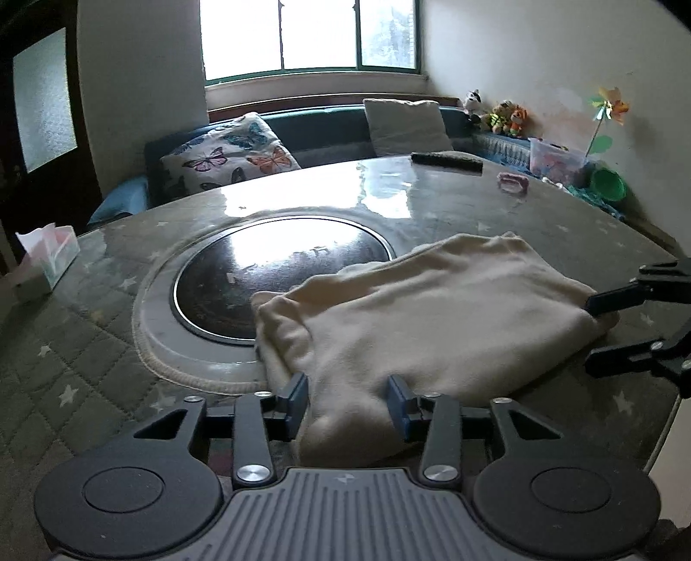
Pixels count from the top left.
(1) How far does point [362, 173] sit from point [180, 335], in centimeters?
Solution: 46.0 cm
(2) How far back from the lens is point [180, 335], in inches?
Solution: 9.6 in
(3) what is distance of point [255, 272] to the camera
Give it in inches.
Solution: 12.4 in
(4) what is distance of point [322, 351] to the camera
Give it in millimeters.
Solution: 197 mm
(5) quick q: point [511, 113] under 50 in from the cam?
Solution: no
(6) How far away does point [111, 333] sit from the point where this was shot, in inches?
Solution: 9.5 in
